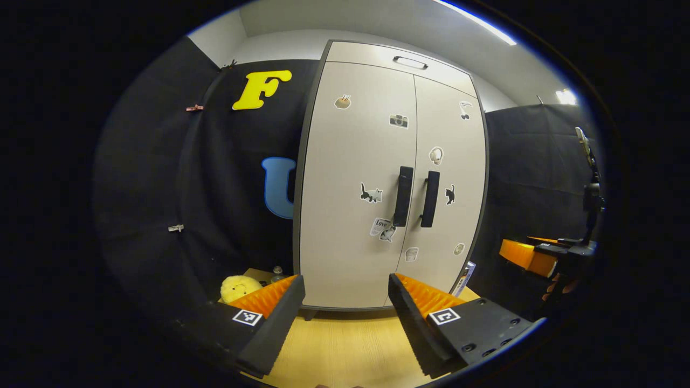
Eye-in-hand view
Input: How far does the camera sit from the spot at pixel (x=383, y=181)? Reply in plain English.
Output: About 37.7 centimeters from the camera.
Input: camera to the spot at pixel (x=284, y=160) distance pls
Reply in plain English.
Output: I'd estimate 71.6 centimeters.
Input: Please tell me the depth of the spot at pixel (x=209, y=115) as seen from the camera. Reply in plain English.
Output: About 58.9 centimeters.
Input: From the spot at pixel (x=344, y=112), how far is the spot at pixel (x=245, y=256)? Reply in plain English.
Output: Estimated: 86.9 centimeters.
Input: When you look at this photo, can you tell me which of the two, the spot at pixel (x=411, y=295) or the spot at pixel (x=245, y=256), is positioned farther away from the camera that took it? Reply in plain English.
Output: The spot at pixel (x=245, y=256) is farther.
